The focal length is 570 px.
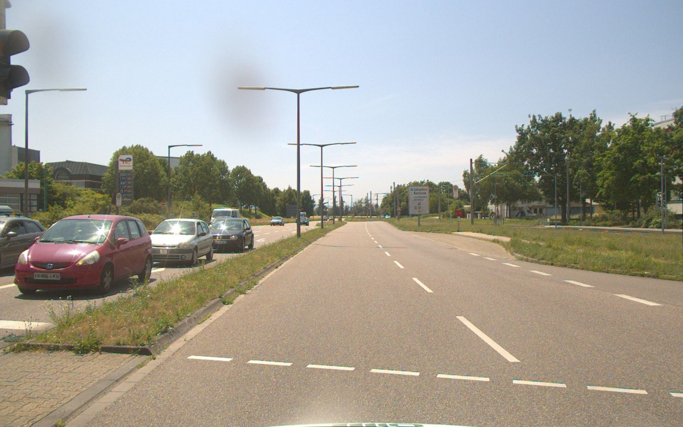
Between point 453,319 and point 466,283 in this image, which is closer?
point 453,319

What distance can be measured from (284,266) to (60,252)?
315 inches

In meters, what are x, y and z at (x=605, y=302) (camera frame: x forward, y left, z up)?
(10.88, -4.89, -1.66)

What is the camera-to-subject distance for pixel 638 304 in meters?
10.7

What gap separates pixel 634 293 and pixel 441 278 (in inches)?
175

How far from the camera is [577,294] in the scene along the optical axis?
12.0m

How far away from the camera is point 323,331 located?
7780 millimetres

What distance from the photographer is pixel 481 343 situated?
23.5 ft

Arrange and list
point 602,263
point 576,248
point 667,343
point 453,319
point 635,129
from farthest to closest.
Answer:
point 635,129 > point 576,248 > point 602,263 > point 453,319 > point 667,343

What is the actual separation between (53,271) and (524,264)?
15.5 meters

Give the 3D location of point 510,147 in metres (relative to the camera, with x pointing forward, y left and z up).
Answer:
(76.53, -21.80, 7.98)

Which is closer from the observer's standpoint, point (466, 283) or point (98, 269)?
point (98, 269)

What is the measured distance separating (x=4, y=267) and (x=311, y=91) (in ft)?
75.7

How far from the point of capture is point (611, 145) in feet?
211

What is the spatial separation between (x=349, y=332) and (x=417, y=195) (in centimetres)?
6041

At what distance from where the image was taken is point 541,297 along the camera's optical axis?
11.5 m

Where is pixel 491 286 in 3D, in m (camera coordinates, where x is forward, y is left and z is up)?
(13.18, -3.32, -1.67)

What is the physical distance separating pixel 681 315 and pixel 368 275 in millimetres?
7757

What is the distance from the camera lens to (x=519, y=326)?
8.28 m

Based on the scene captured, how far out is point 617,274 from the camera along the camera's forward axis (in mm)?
16882

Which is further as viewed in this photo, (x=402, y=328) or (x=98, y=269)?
(x=98, y=269)

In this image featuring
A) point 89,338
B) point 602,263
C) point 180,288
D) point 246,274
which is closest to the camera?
point 89,338

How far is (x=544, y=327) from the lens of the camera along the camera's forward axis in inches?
323
